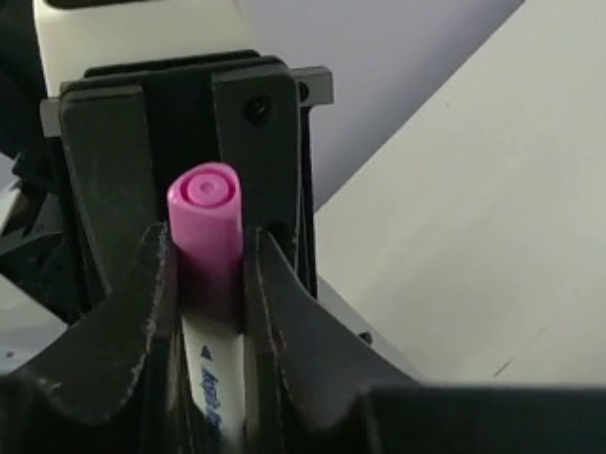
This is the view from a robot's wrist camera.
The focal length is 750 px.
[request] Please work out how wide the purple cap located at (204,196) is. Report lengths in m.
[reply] Around 0.01 meters, I'd say.
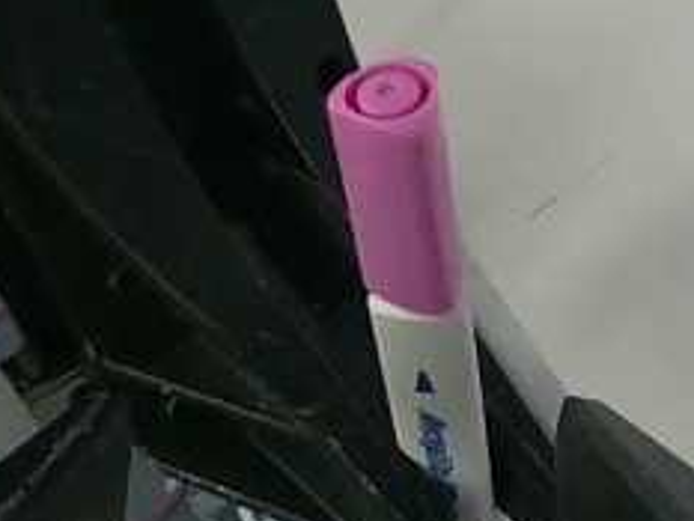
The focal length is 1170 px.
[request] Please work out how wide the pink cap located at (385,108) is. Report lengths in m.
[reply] Around 0.01 meters, I'd say.
